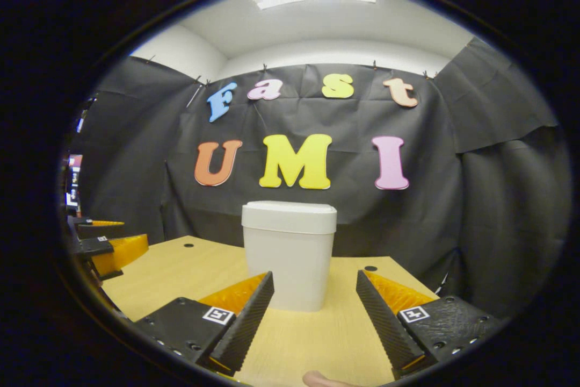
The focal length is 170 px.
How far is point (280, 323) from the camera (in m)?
0.28
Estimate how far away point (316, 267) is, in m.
0.32
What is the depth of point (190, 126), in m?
0.82
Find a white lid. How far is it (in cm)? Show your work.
Position in the image: (305, 218)
Edges: (242, 214), (336, 220)
Span in pixels = √((336 - 242)² + (220 - 214)²) = 94 px
Real span ≈ 18.4 cm
Depth = focal length × real span / span in pixels = 170 × 18.4 / 94 = 33.3 cm
